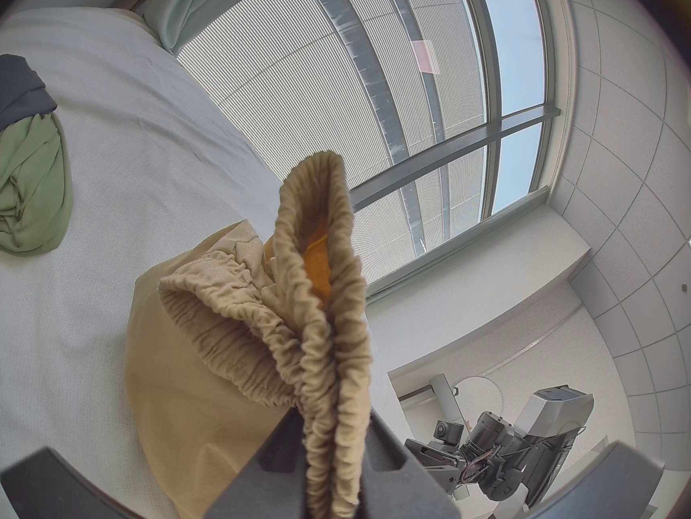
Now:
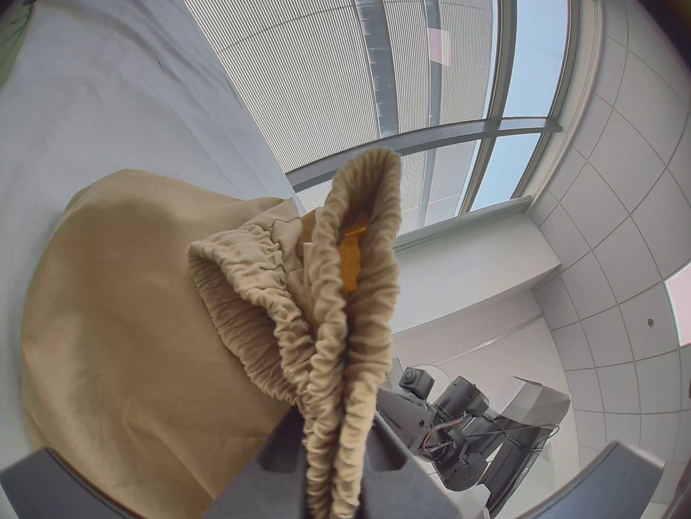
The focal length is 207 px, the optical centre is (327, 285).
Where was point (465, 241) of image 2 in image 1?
[493, 245]
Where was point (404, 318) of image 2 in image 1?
[444, 333]
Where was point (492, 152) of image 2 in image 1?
[500, 152]
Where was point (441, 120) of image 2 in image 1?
[446, 129]
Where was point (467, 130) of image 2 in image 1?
[472, 138]
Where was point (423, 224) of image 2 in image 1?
[450, 236]
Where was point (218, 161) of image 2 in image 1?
[263, 231]
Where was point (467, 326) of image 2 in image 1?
[510, 330]
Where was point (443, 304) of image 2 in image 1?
[481, 312]
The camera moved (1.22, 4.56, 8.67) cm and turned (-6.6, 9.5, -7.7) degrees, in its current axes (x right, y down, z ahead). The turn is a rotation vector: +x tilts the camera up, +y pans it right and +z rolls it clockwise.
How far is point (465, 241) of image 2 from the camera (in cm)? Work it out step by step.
Same point in image 1: (493, 245)
Lens distortion: too large to triangulate
Depth ~ 189.6 cm
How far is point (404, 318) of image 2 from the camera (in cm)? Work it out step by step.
Same point in image 1: (444, 333)
Lens distortion: too large to triangulate
Depth ~ 187.0 cm
